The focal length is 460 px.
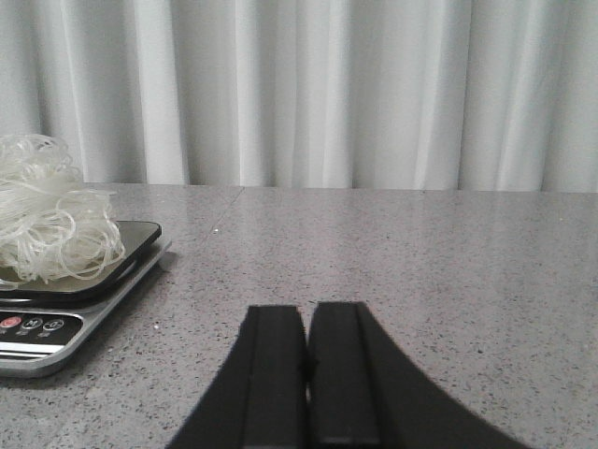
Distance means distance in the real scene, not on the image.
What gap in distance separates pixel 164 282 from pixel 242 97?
371 mm

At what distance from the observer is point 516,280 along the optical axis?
411 mm

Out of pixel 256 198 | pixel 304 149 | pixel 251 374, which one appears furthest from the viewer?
pixel 304 149

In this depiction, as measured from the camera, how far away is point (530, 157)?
688 millimetres

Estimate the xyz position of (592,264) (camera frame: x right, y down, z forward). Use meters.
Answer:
(0.284, 0.048, 0.445)

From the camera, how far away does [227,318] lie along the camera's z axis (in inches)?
13.63

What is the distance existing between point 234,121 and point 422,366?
51.8cm

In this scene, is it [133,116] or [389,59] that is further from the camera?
[133,116]

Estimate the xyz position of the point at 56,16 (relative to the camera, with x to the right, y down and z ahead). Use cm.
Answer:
(-35.2, -28.9, 68.1)

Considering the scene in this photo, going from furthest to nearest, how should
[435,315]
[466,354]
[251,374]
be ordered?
[435,315] → [466,354] → [251,374]

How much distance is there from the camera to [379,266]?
43.7 centimetres

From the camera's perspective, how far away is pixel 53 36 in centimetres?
69.6

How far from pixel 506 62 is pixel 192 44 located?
17.88 inches

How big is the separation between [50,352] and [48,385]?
21 mm

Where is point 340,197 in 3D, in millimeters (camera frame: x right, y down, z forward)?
(64, -23, 662)

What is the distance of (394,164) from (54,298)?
0.531 m

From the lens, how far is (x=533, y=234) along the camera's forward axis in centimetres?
51.9

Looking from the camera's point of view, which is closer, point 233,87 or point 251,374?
point 251,374

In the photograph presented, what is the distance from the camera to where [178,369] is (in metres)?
0.288

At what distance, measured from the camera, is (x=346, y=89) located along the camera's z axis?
0.673 m

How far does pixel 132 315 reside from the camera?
34.8cm

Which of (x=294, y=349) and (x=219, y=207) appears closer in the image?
(x=294, y=349)

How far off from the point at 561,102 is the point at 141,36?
2.011ft
